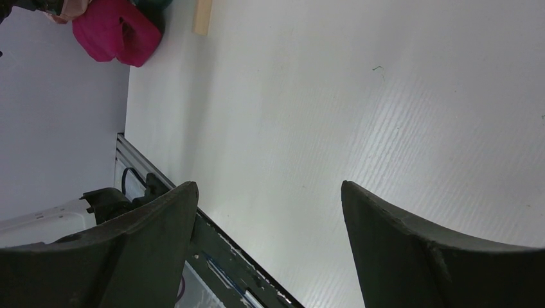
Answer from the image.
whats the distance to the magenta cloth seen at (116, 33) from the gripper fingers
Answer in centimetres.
It measures 43.6 cm.
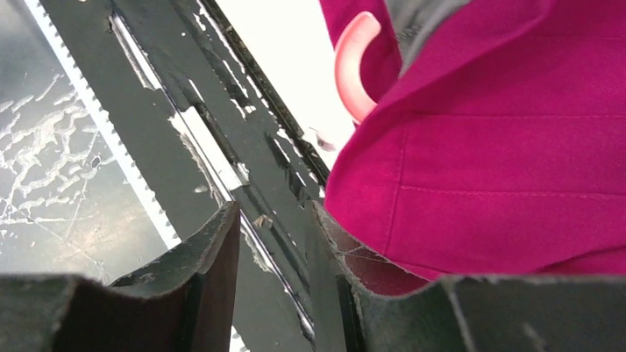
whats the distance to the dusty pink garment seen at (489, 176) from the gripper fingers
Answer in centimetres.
It measures 11.3 cm.
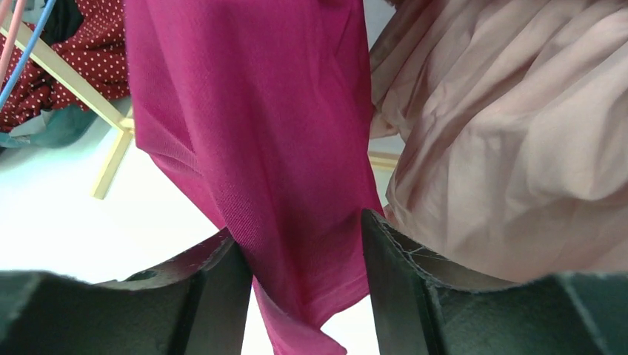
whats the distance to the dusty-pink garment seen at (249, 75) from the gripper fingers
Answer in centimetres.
It measures 7.4 cm.
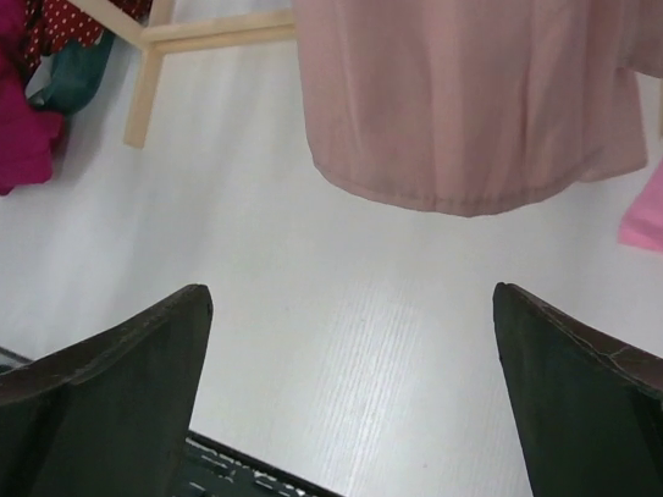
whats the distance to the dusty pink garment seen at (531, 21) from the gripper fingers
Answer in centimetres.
It measures 8.7 cm.
